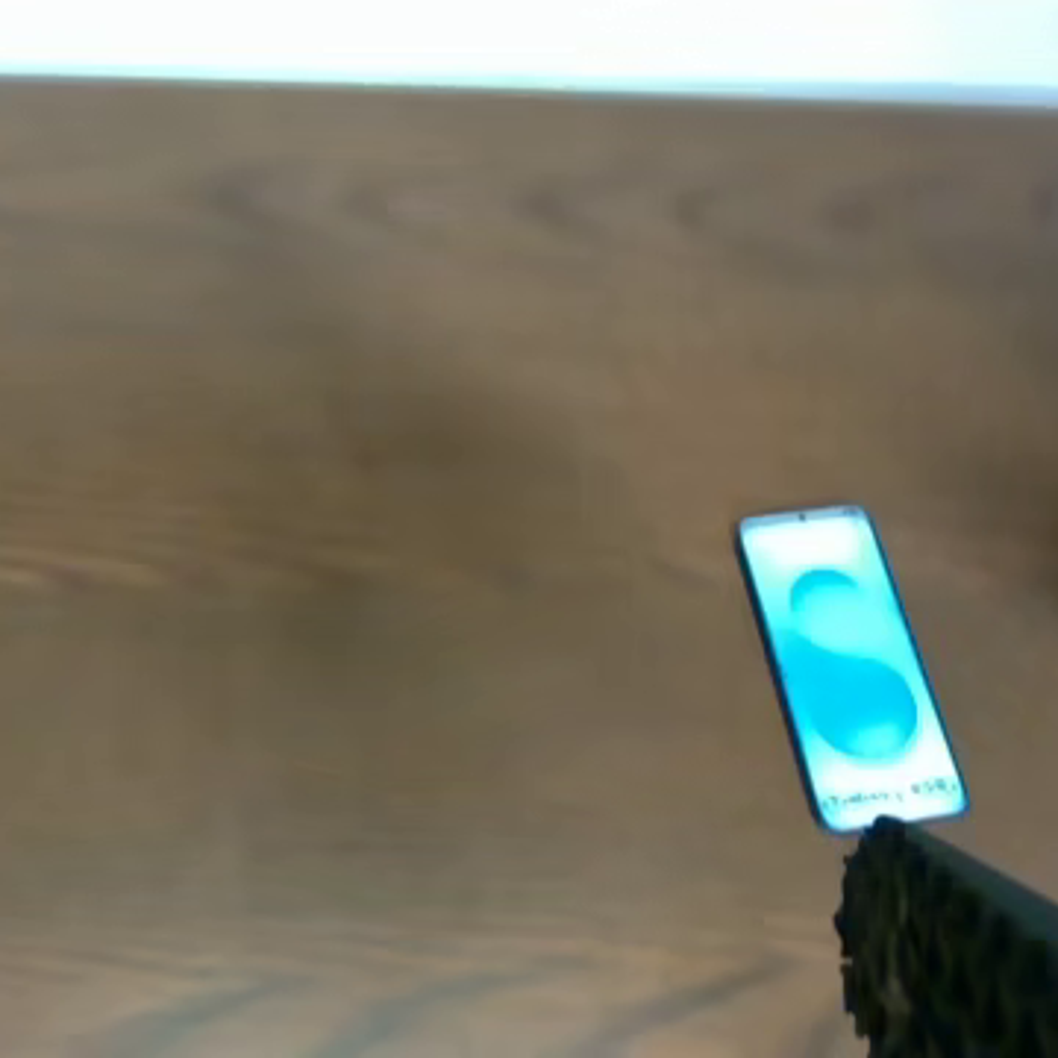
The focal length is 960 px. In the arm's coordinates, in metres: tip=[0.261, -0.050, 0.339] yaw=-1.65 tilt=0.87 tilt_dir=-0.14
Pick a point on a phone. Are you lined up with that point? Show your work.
Phone: pixel (874, 753)
Spot straight below the gripper: (329, 924)
Offset right in the image ≈ 0.261 m
Offset up in the image ≈ 0.078 m
Image right, in the arm's axes = (cos(yaw), sin(yaw)) = (cos(-1.65), sin(-1.65)) = (-0.079, -0.997)
Image up, in the arm's axes = (-sin(yaw), cos(yaw)) = (0.997, -0.079)
Move = offset right × image right + offset up × image up = 0.261 × (-0.079, -0.997) + 0.078 × (0.997, -0.079) = (0.057, -0.266) m
Target = tip + move = (0.261, -0.050) + (0.057, -0.266) = (0.318, -0.316) m
Length of the move = √(0.057² + (-0.266)²) = 0.272 m
Lined up (within 0.02 m)? 0.272 ≥ 0.02, so no
